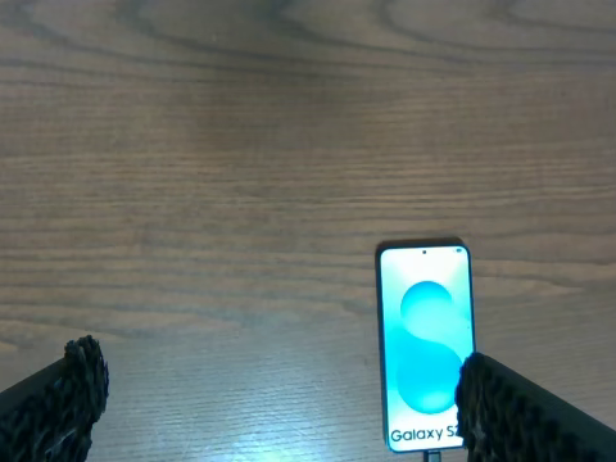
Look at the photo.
Prompt: What depth does the camera see the spot at pixel 460,108 at? Use cm. Digits only.
Response: 35.6

Prompt: Could you estimate how far the spot at pixel 560,64 is from the camera? Use cm. Digits only.
Response: 37.5

Prompt: What's the distance to the spot at pixel 476,125 from the camera position? Use cm. Digits only.
Response: 35.7

Prompt: From the viewpoint of this shot, is the spot at pixel 352,427 under 70 cm away?
Response: Yes.

Prompt: Guess how far the spot at pixel 282,399 is from the lens. Use cm. Digits only.
Response: 31.5

Prompt: How far from the camera would you say the spot at pixel 200,325 is? Use cm. Digits only.
Response: 30.9

